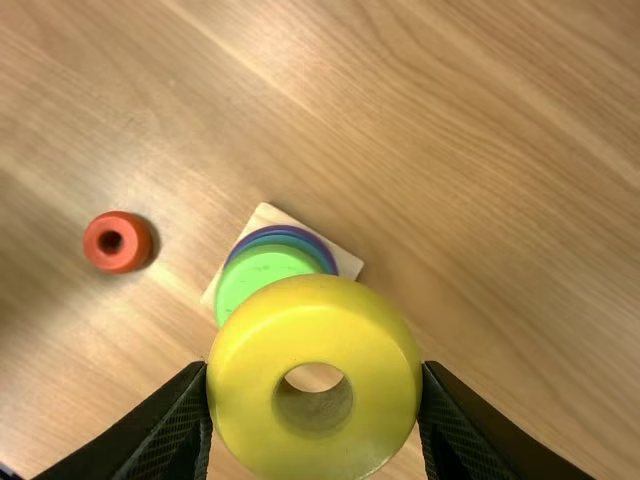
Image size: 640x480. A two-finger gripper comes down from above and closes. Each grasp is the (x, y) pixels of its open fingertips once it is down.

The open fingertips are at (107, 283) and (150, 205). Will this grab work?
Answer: Yes

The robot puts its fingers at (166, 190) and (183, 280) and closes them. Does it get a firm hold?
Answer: No

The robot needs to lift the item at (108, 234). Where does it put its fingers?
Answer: [[120, 198], [124, 286]]

